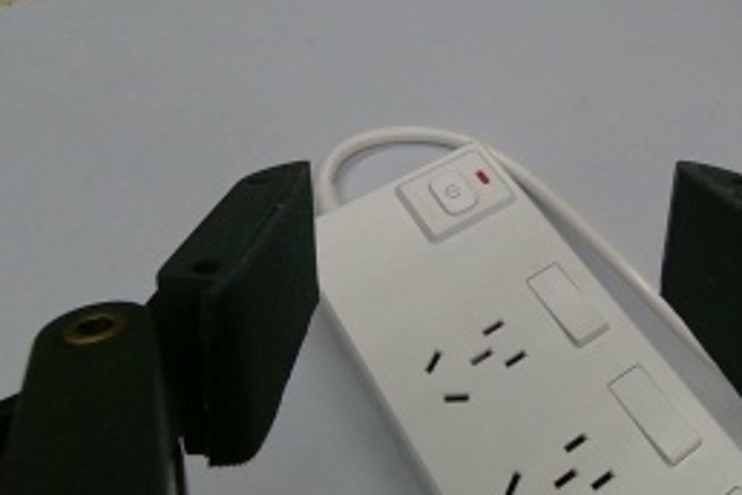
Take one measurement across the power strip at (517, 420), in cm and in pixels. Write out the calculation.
True span ≈ 8.4 cm
Endpoints: (433, 492), (631, 326)
Apparent span = sqrt((631 - 433)^2 + (492 - 326)^2) = 258 px
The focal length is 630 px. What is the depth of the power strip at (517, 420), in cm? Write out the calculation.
Depth = focal length * true span / apparent span = 630 * 8.4 / 258 = 20.5 cm
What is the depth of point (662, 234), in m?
0.257
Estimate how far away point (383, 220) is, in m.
0.232
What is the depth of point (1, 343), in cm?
22.6
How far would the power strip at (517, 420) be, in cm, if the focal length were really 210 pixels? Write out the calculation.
Depth = focal length * true span / apparent span = 210 * 8.4 / 258 = 6.8 cm
